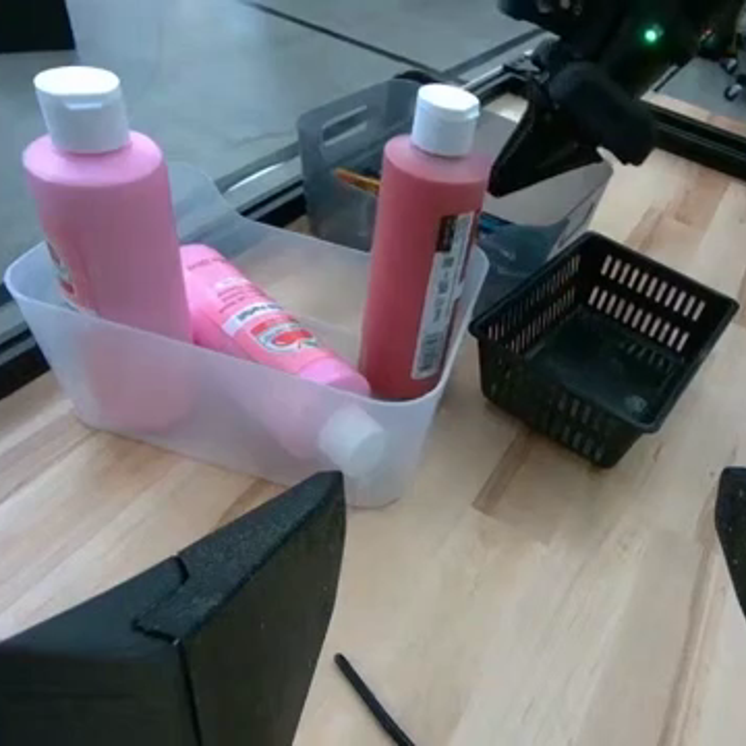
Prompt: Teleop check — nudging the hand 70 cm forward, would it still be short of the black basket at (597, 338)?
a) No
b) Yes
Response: a

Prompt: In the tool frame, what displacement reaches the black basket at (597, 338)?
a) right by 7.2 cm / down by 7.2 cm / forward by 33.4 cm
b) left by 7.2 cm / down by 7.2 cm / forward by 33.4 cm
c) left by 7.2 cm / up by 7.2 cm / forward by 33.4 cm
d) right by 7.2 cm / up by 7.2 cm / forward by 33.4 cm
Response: a

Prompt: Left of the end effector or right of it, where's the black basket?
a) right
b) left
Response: a

